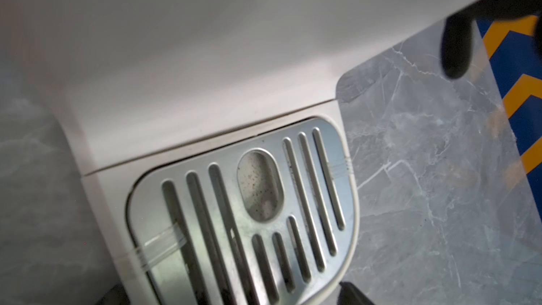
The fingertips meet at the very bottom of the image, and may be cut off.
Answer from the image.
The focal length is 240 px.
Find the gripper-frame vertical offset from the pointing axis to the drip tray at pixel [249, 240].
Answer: up by 0.8 in
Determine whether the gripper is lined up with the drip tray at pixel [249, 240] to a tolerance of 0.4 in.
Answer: no
